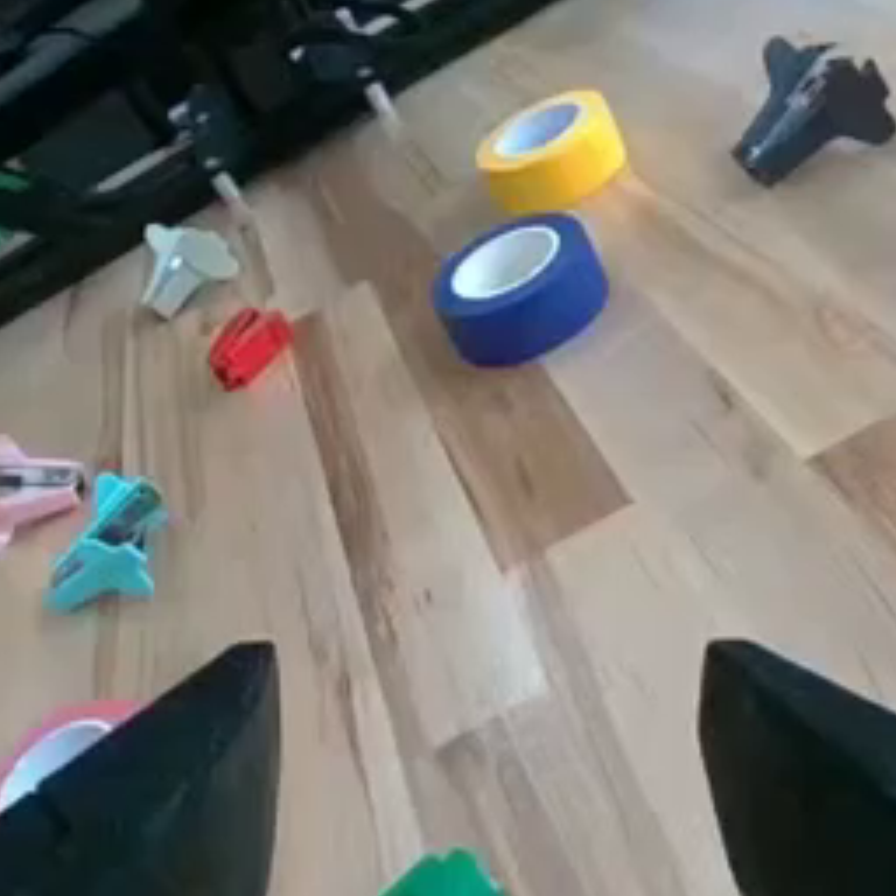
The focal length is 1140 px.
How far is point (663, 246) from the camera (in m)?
0.42
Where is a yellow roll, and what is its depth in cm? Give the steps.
Location: (554, 155)
Endpoints: (488, 187), (613, 124)
Size in the image = √((613 - 488)² + (187 - 124)²) = 140 px
Real size ≈ 5.9 cm
Distance = focal length · real size / size in the image = 1140 · 5.9 / 140 = 48.0 cm
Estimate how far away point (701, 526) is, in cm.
30.6
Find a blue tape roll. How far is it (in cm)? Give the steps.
Location: (523, 292)
Endpoints: (444, 327), (591, 254)
Size in the image = √((591 - 444)² + (327 - 254)²) = 164 px
Real size ≈ 5.8 cm
Distance = focal length · real size / size in the image = 1140 · 5.8 / 164 = 40.3 cm
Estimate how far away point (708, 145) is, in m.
0.46
